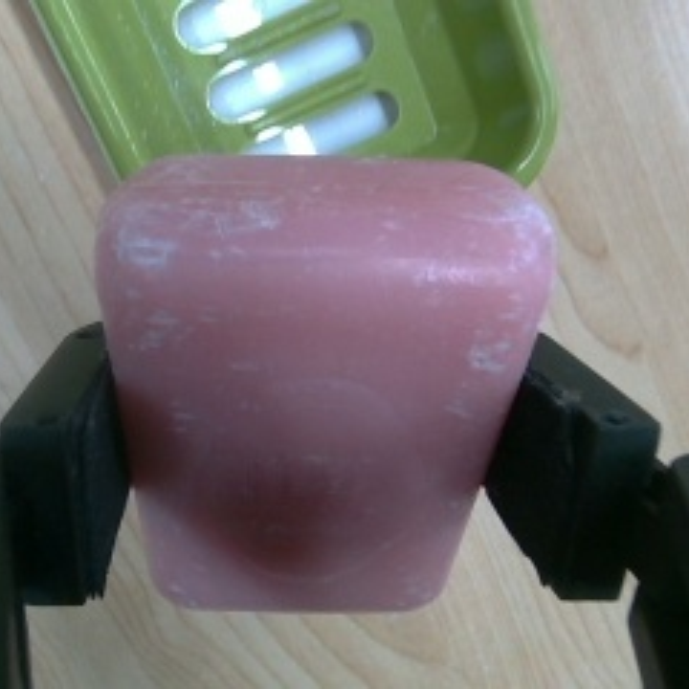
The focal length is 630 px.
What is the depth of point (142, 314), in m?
0.066
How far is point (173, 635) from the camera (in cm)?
18.5
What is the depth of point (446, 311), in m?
0.061
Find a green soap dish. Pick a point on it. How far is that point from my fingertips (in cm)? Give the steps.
Where the fingertips would meet: at (315, 380), depth ~ 11.2 cm
Green soap dish: at (354, 78), depth ~ 15.0 cm
Ahead = object depth - fingertip depth = 15.0 - 11.2 = 3.8 cm
Right of the fingertips ~ 1.3 cm
Down from the fingertips ~ -7.0 cm
Total distance = sqrt(ahead**2 + right**2 + down**2) = sqrt(3.8**2 + 1.3**2 + (-7.0)**2) = 8.1 cm
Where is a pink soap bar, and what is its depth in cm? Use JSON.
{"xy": [322, 285], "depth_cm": 6.0}
